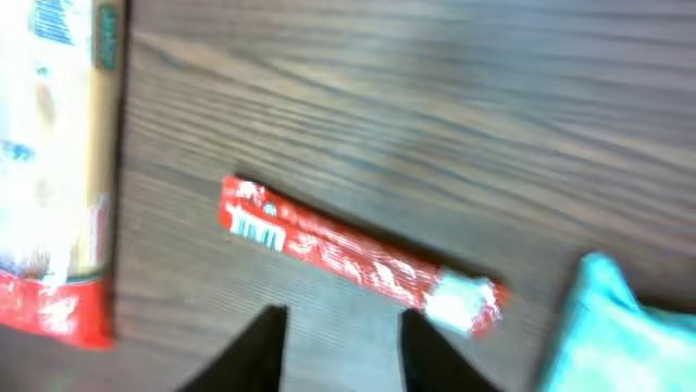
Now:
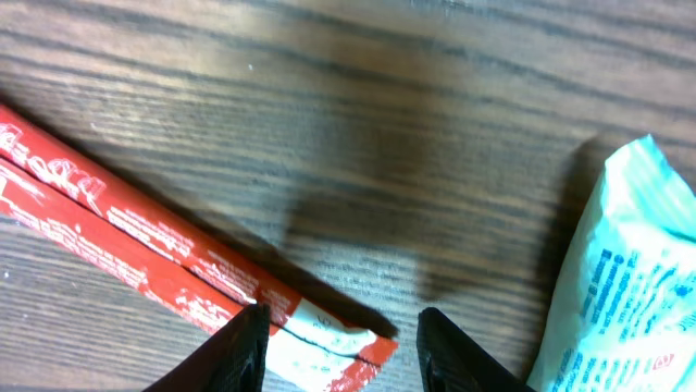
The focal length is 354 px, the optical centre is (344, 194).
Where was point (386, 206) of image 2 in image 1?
[472, 266]
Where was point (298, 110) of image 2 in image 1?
[434, 213]
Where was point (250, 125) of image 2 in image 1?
[407, 217]
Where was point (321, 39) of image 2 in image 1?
[452, 184]
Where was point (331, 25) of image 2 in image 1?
[458, 178]
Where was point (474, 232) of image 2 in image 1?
[519, 286]
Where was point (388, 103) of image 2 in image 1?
[481, 217]
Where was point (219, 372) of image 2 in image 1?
on the gripper
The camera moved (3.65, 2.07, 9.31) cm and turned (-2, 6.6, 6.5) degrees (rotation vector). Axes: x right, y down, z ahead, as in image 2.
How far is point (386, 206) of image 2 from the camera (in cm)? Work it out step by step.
Match in image 1: (472, 266)
Lens distortion: small
Without the rotation = (472, 266) rotated by (2, -6.6, -6.5) degrees = (433, 239)
Parallax in x = 433 - 386 = 47 px
Pixels from centre = 433 - 344 = 89 px
Depth = (focal length * move right - pixels from centre * move ahead) / parallax = (354 * 3.65 - 89 * 9.31) / 47 = (1292.1 - 828.59) / 47 = 463.51 / 47 = 9.9 cm
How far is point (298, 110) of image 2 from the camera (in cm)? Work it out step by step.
Match in image 1: (434, 213)
Lens distortion: small
Without the rotation = (434, 213) rotated by (2, -6.6, -6.5) degrees = (392, 193)
Parallax in x = 392 - 298 = 94 px
Pixels from centre = 392 - 344 = 48 px
Depth = (focal length * move right - pixels from centre * move ahead) / parallax = (354 * 3.65 - 48 * 9.31) / 94 = (1292.1 - 446.88) / 94 = 845.22 / 94 = 9.0 cm
